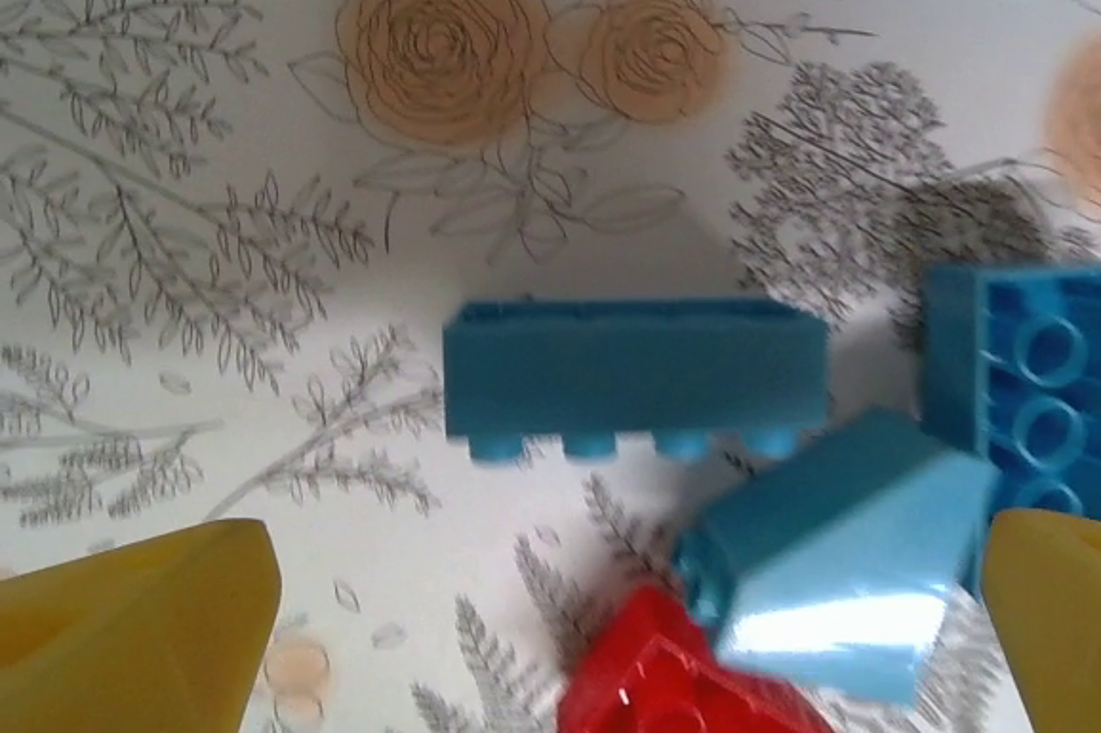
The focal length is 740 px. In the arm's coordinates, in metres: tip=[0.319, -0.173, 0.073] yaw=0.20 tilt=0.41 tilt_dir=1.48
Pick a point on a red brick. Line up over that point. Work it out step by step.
Red brick: pixel (686, 686)
Spot straight below the gripper: (605, 468)
Gap right in the image ≈ 0.015 m
Gap up in the image ≈ -0.045 m
Image right, in the arm's axes = (cos(yaw), sin(yaw)) = (cos(0.20), sin(0.20)) = (0.980, 0.199)
Image up, in the arm's axes = (-sin(yaw), cos(yaw)) = (-0.199, 0.980)
Move = gap right × image right + gap up × image up = 0.015 × (0.980, 0.199) + (-0.045) × (-0.199, 0.980) = (0.024, -0.041) m
Goal = tip + move = (0.319, -0.173) + (0.024, -0.041) = (0.343, -0.214) m
Length of the move = √(0.024² + (-0.041)²) = 0.048 m
Lined up before the move (within 0.02 m)? 0.048 ≥ 0.02, so no
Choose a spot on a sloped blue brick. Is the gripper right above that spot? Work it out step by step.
Sloped blue brick: pixel (839, 583)
Spot straight below the gripper: (605, 468)
Gap right in the image ≈ 0.039 m
Gap up in the image ≈ -0.022 m
Image right, in the arm's axes = (cos(yaw), sin(yaw)) = (cos(0.20), sin(0.20)) = (0.980, 0.199)
Image up, in the arm's axes = (-sin(yaw), cos(yaw)) = (-0.199, 0.980)
Move = gap right × image right + gap up × image up = 0.039 × (0.980, 0.199) + (-0.022) × (-0.199, 0.980) = (0.043, -0.014) m
Goal = tip + move = (0.319, -0.173) + (0.043, -0.014) = (0.362, -0.187) m
Length of the move = √(0.043² + (-0.014)²) = 0.045 m
Lined up (within 0.02 m)? 0.045 ≥ 0.02, so no
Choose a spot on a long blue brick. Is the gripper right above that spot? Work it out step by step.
Long blue brick: pixel (639, 372)
Spot straight below the gripper: (605, 468)
Gap right in the image ≈ 0.006 m
Gap up in the image ≈ 0.017 m
Image right, in the arm's axes = (cos(yaw), sin(yaw)) = (cos(0.20), sin(0.20)) = (0.980, 0.199)
Image up, in the arm's axes = (-sin(yaw), cos(yaw)) = (-0.199, 0.980)
Move = gap right × image right + gap up × image up = 0.006 × (0.980, 0.199) + 0.017 × (-0.199, 0.980) = (0.002, 0.018) m
Goal = tip + move = (0.319, -0.173) + (0.002, 0.018) = (0.321, -0.155) m
Length of the move = √(0.002² + 0.018²) = 0.018 m
Lined up (within 0.02 m)? 0.018 < 0.02, so yes
